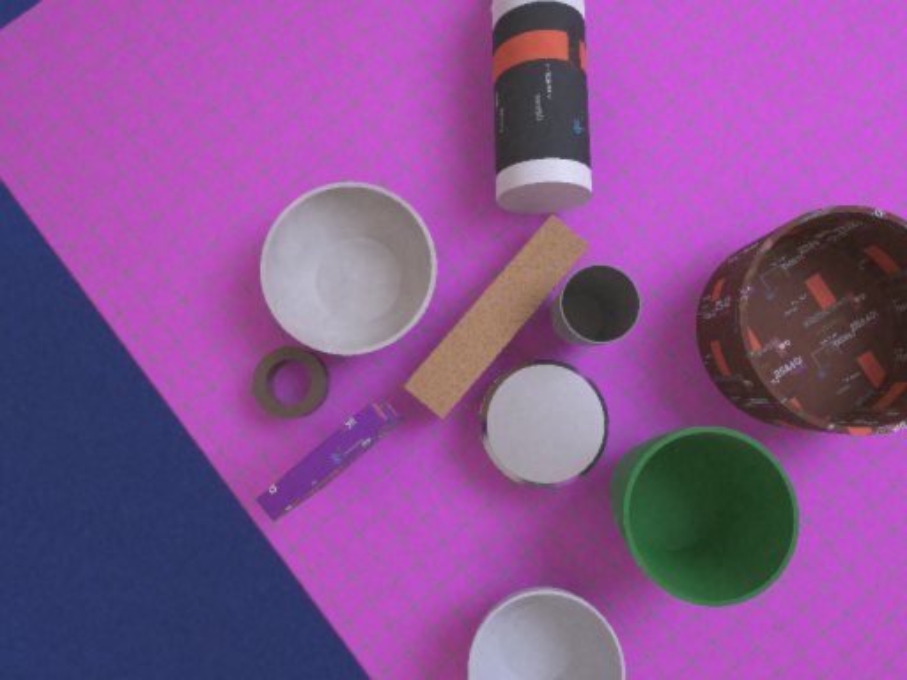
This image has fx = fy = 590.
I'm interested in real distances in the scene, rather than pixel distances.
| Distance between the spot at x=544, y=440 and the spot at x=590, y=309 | 10.2 cm |
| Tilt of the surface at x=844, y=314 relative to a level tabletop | 0° |
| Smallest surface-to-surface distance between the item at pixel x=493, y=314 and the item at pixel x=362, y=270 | 2.0 cm |
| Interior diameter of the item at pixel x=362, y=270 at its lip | 10.9 cm |
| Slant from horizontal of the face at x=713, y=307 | 89° |
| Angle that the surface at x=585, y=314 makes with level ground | 0° |
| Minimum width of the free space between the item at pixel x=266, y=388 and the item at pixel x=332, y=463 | 3.1 cm |
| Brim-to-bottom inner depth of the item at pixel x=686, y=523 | 7.0 cm |
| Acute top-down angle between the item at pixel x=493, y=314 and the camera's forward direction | 41° |
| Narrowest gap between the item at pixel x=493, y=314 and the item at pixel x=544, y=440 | 1.0 cm |
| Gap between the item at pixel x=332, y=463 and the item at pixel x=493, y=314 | 1.5 cm |
